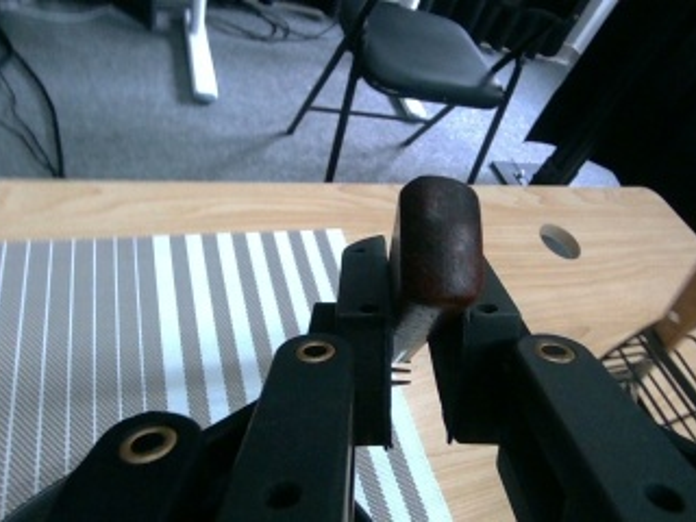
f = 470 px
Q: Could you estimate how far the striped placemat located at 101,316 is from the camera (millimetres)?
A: approx. 300mm
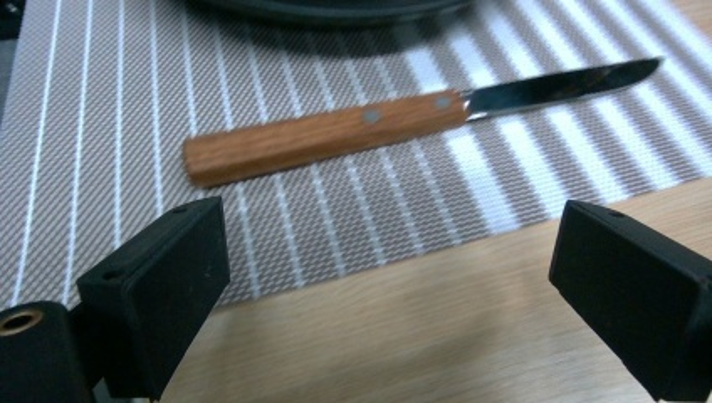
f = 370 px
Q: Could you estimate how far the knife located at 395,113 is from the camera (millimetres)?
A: approx. 127mm
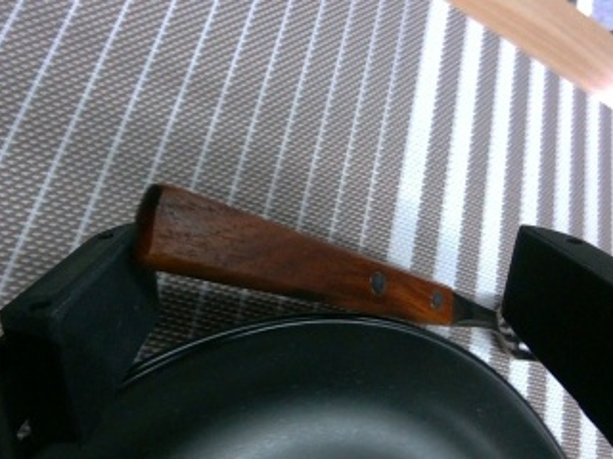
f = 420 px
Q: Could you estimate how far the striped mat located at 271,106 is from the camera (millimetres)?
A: approx. 151mm
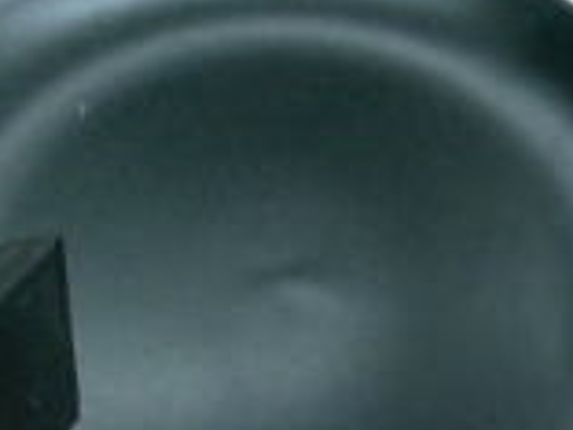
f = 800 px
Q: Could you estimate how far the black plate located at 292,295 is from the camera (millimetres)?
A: approx. 193mm
